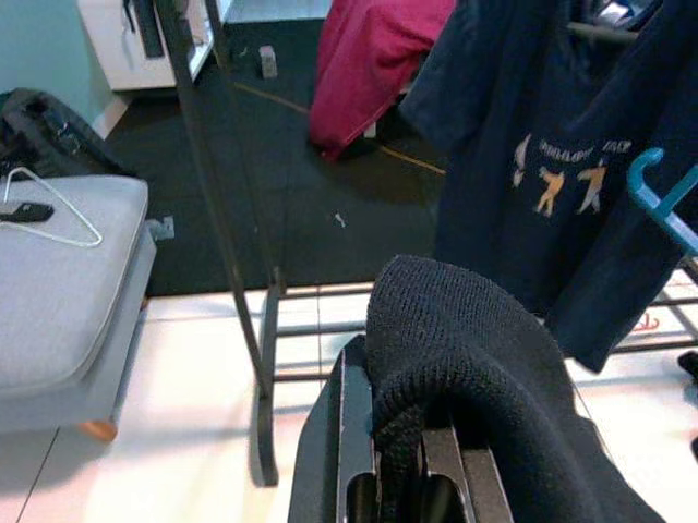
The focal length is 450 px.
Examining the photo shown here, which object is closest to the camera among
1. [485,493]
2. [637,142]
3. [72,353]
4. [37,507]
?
[485,493]

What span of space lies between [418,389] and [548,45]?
535 mm

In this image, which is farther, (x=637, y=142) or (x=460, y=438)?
(x=637, y=142)

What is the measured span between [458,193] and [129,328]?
70.3cm

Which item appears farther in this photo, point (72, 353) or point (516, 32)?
point (72, 353)

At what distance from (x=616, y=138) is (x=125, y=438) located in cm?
101.9

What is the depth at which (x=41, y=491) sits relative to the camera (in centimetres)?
85.4

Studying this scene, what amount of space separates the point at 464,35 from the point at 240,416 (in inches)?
32.54

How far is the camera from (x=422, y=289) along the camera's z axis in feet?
0.322

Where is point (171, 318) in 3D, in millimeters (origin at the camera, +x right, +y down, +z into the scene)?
(-469, 153, 1160)

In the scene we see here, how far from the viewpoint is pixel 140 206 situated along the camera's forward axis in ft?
3.118

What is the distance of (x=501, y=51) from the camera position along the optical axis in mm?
520

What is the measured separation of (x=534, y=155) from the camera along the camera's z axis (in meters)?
0.555

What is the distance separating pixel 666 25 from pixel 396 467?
0.514 meters

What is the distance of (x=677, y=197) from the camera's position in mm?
436

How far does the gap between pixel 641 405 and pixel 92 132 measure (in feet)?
5.595

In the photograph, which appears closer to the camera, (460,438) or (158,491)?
(460,438)

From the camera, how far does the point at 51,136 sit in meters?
1.326

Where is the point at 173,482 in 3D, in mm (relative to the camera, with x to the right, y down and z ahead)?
(-341, 429, 852)

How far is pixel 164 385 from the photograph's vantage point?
1.014 meters

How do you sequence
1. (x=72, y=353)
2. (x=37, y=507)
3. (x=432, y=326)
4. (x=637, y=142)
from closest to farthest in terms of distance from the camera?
(x=432, y=326)
(x=637, y=142)
(x=72, y=353)
(x=37, y=507)

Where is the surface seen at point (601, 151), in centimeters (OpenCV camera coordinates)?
(29.1, -12.6, 50.9)

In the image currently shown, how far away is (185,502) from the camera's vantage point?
0.826m
